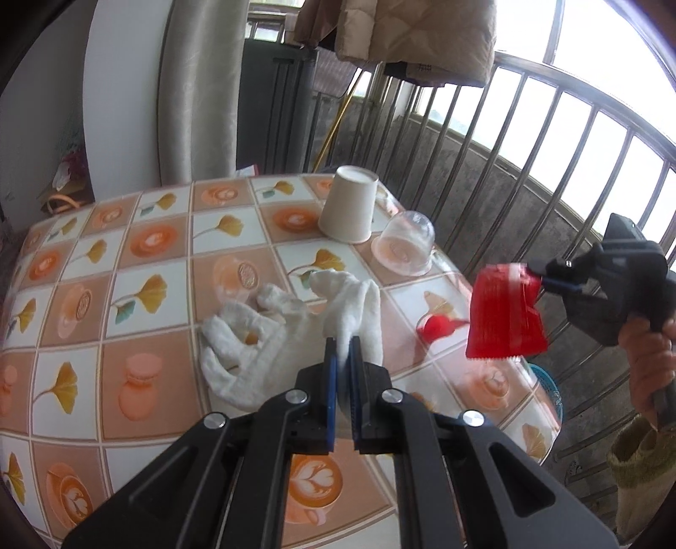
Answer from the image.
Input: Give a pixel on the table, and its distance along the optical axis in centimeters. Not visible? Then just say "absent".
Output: (126, 262), 23 cm
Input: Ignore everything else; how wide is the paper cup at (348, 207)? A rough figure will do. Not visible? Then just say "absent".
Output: around 6 cm
